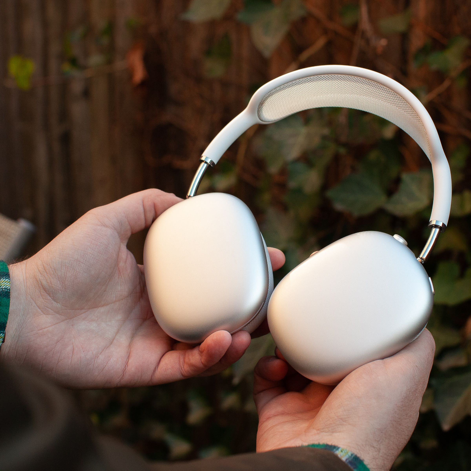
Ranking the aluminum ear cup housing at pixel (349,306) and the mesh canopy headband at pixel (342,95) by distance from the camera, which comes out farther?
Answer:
mesh canopy headband
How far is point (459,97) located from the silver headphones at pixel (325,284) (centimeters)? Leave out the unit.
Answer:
28.8
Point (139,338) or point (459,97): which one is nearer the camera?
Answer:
point (139,338)
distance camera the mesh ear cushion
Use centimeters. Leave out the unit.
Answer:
34.6
